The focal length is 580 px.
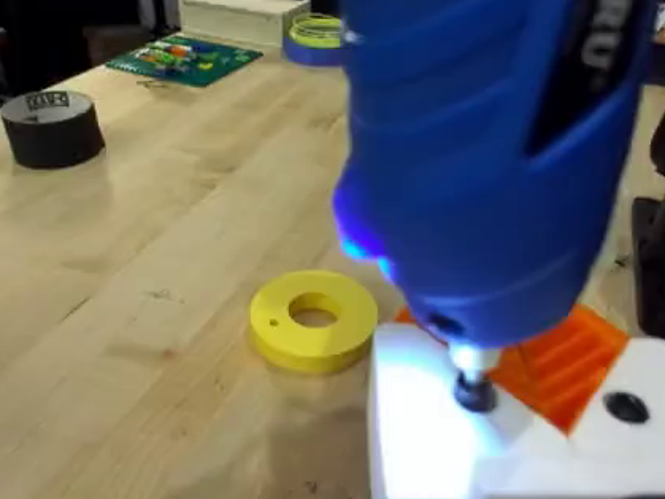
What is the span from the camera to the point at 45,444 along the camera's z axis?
0.327 metres

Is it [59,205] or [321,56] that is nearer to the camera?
[59,205]

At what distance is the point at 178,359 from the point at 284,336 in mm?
71

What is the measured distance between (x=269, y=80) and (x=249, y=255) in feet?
1.333

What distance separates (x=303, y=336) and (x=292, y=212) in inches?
6.98

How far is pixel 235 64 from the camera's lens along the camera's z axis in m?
0.842

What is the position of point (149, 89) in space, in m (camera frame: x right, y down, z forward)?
(-0.236, -0.207, 0.758)

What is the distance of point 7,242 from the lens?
0.478 meters

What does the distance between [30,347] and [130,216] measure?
0.161 m

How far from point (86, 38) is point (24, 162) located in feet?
6.555

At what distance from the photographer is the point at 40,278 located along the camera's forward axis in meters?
0.442

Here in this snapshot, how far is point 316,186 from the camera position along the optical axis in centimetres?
57.1

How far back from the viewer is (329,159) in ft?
2.035

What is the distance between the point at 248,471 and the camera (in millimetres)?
316

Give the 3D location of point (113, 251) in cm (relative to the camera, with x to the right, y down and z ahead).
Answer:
(-17.7, 0.2, 47.3)

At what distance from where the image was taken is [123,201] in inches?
21.06

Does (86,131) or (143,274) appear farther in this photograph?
(86,131)

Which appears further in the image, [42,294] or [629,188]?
[629,188]

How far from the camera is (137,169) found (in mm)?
586

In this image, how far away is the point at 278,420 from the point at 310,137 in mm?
392

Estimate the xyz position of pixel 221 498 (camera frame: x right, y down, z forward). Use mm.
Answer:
(-58, 130, 303)

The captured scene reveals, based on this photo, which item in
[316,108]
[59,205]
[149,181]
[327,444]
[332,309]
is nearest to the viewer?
[327,444]

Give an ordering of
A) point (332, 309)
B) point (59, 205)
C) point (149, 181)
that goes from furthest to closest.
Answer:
point (149, 181), point (59, 205), point (332, 309)
